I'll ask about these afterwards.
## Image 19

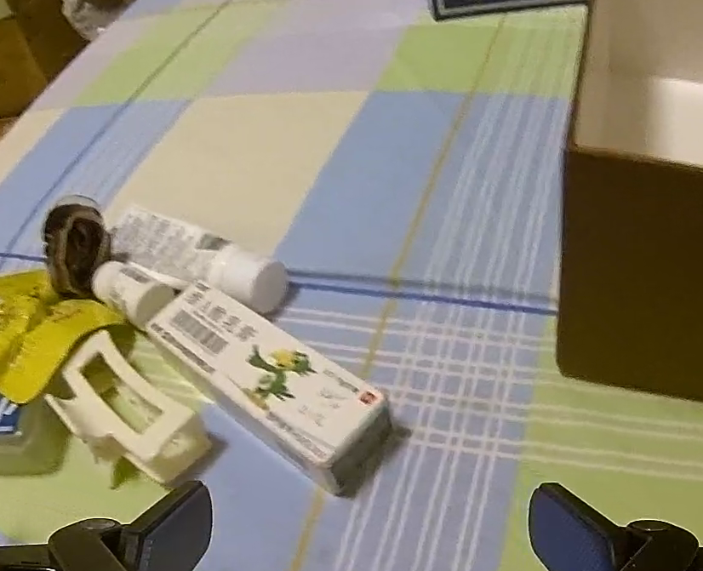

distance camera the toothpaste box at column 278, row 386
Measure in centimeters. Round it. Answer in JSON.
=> {"estimate_cm": 26}
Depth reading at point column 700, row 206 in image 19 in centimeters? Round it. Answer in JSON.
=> {"estimate_cm": 16}
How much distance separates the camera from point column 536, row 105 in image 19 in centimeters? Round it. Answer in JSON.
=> {"estimate_cm": 38}
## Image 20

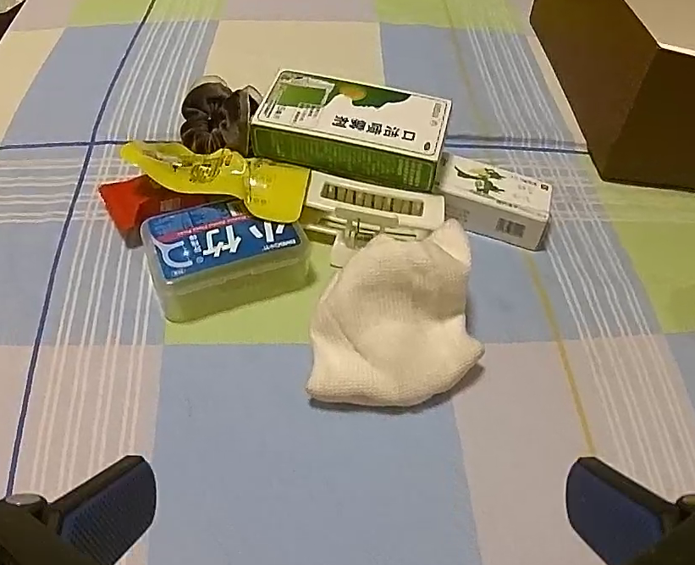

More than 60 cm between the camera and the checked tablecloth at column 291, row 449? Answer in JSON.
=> {"estimate": false}
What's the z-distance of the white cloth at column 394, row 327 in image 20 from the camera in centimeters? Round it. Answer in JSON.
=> {"estimate_cm": 30}
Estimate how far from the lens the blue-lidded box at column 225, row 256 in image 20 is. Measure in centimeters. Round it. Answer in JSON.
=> {"estimate_cm": 32}
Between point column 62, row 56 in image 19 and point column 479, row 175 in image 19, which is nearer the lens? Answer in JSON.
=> {"estimate": "point column 479, row 175 in image 19"}
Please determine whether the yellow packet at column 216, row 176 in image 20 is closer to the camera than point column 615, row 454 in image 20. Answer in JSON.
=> {"estimate": false}
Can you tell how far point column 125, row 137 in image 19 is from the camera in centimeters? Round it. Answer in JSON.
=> {"estimate_cm": 47}
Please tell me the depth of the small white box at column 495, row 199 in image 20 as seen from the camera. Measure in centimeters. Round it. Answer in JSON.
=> {"estimate_cm": 38}
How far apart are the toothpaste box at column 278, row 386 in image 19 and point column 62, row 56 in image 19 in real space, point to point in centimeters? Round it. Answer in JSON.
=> {"estimate_cm": 116}
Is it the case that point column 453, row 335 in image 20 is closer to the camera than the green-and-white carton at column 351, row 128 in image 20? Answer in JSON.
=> {"estimate": true}
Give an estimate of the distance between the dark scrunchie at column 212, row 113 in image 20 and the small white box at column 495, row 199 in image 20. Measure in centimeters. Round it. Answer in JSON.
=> {"estimate_cm": 19}
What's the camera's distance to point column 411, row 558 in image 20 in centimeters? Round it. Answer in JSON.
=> {"estimate_cm": 26}
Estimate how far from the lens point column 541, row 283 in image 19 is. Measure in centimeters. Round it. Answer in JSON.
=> {"estimate_cm": 29}
